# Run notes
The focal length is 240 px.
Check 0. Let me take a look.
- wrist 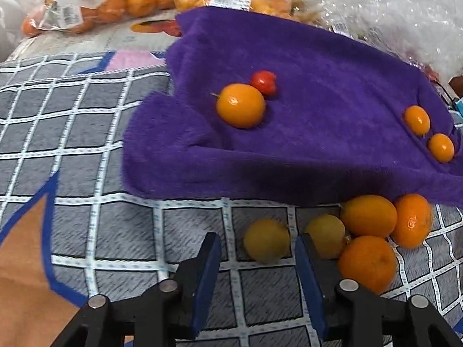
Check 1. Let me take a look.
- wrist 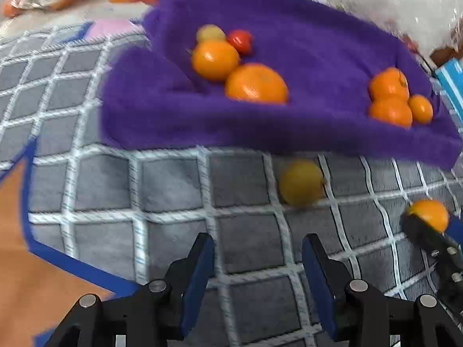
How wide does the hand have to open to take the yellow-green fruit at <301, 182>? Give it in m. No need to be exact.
approximately 0.03 m

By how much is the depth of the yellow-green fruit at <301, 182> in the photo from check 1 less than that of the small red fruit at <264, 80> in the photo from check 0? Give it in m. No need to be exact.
0.05 m

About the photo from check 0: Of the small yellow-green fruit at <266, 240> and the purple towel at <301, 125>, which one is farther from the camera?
the purple towel

